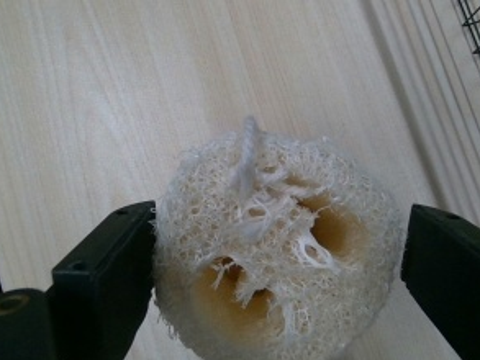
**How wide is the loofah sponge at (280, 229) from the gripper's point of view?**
59 mm

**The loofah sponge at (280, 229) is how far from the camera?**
86 mm

